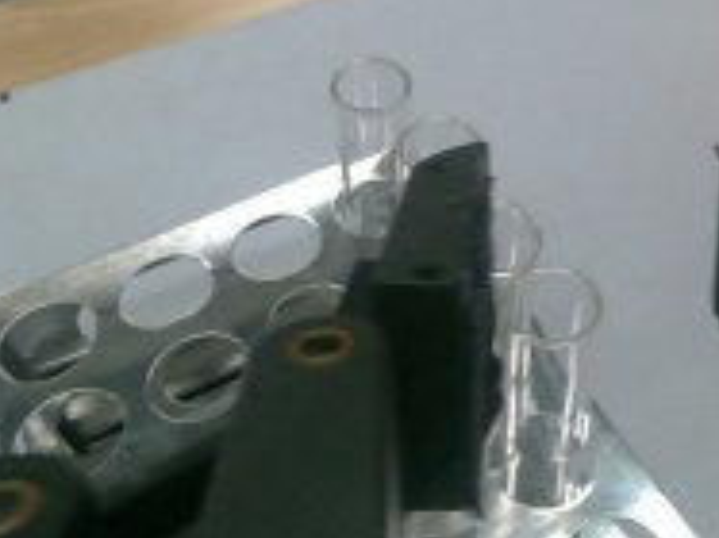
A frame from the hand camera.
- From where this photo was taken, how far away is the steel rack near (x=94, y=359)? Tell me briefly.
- Around 17cm.
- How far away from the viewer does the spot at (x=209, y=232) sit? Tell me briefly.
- Estimated at 19cm.
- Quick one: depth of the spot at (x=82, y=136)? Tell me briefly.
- 33cm, roughly.
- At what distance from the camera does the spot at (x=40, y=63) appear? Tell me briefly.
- Maybe 40cm.
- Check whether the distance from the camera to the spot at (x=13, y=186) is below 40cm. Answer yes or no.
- yes
